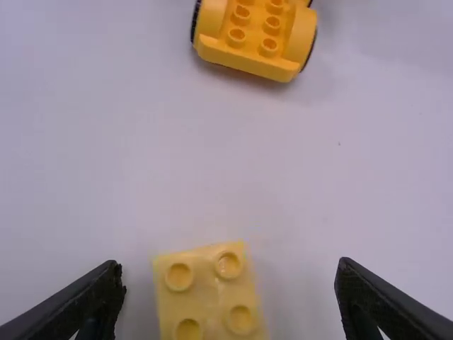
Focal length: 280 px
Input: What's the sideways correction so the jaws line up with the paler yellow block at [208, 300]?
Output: Approximately 7mm to the left.
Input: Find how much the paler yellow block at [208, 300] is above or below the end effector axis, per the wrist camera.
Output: About 2mm down.
